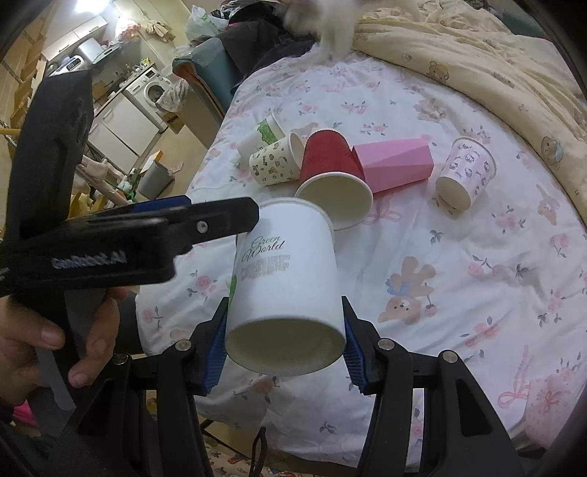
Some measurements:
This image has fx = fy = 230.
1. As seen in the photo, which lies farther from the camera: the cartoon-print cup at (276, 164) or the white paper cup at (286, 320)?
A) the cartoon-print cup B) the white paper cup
A)
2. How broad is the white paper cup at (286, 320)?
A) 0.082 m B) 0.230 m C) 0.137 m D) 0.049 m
D)
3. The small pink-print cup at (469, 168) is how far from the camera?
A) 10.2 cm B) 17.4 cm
B)
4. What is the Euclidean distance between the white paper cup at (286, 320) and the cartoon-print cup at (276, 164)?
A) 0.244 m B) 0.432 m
A)
